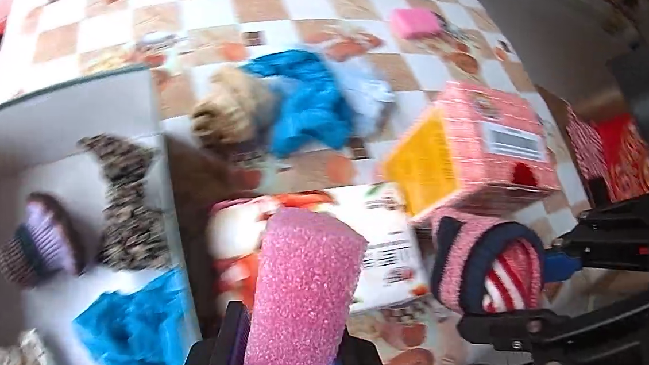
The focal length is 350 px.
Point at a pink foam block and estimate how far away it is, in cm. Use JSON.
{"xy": [311, 257], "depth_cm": 8.1}
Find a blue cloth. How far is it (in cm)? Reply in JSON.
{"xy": [313, 110], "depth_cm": 27.9}
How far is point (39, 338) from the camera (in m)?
0.223
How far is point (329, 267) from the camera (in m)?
0.081
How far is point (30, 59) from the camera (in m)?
0.313
